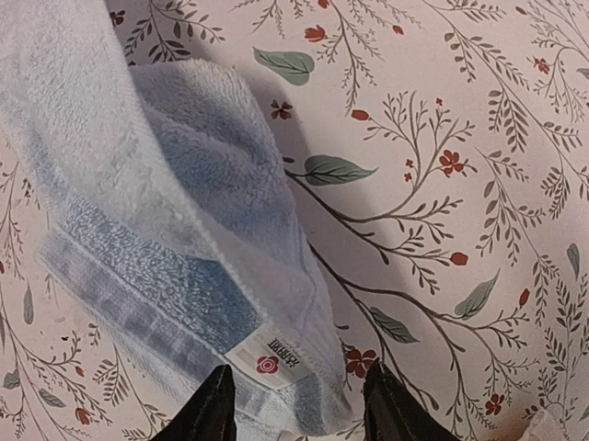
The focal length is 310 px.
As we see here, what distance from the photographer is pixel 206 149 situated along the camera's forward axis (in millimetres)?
107

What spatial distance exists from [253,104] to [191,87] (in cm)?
2.7

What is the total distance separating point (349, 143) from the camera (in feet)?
0.464

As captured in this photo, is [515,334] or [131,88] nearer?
[131,88]

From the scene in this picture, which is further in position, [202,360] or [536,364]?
[536,364]

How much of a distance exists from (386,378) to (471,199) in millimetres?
103

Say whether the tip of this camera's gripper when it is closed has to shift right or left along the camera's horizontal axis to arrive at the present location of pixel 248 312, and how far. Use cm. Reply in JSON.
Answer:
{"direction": "left", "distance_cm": 1.9}

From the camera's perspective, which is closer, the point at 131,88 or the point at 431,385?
the point at 131,88

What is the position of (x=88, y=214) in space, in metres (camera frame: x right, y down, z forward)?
(-0.077, -0.001, 0.099)

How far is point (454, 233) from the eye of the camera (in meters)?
0.138

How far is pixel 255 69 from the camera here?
0.474 feet

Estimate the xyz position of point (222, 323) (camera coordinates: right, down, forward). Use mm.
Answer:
(-27, 39, 109)

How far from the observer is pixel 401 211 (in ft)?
0.456

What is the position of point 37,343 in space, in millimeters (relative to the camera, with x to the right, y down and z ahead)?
(-156, 75, 134)

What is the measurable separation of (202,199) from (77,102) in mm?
66

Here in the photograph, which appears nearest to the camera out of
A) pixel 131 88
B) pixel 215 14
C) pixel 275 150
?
pixel 131 88

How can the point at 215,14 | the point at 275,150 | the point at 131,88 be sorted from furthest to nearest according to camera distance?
the point at 215,14 → the point at 275,150 → the point at 131,88

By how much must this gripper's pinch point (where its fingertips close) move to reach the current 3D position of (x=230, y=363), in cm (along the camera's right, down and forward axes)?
(-2.7, 0.4, 1.8)

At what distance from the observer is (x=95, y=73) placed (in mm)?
96

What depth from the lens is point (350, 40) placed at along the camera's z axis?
0.478 ft

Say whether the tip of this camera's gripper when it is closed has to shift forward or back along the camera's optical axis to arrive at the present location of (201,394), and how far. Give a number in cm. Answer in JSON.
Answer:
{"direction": "back", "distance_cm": 2.1}

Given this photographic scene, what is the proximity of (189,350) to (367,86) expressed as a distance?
0.141 m

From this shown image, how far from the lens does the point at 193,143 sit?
105mm

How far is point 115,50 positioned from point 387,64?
128mm

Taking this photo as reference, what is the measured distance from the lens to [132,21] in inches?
5.83

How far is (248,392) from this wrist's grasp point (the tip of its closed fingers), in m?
0.042

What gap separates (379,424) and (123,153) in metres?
0.108
